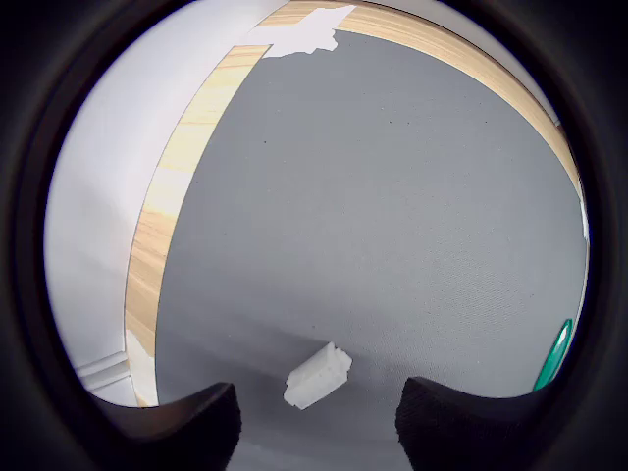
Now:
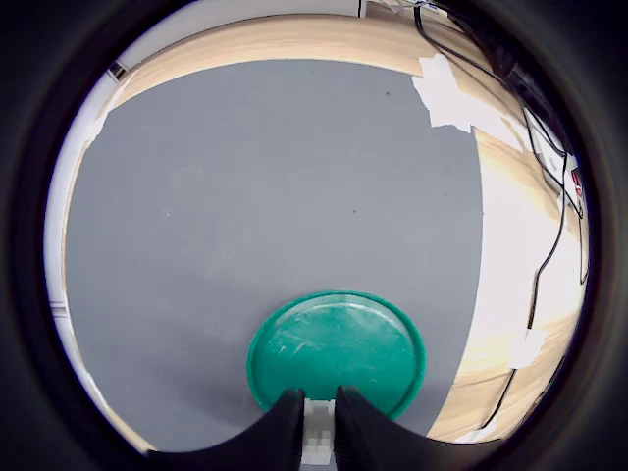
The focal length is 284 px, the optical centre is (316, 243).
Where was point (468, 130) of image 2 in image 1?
[585, 236]
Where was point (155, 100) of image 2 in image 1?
[494, 106]
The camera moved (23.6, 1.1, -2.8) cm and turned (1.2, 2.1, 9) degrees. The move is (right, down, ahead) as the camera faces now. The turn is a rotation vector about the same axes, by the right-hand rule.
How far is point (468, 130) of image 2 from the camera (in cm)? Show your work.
Match in image 1: (585, 236)
Lens distortion: too large to triangulate
Depth by eye ~ 13.0 cm
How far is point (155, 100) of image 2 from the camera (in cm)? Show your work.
Match in image 1: (494, 106)
Lens distortion: too large to triangulate
Depth by eye ~ 14.9 cm
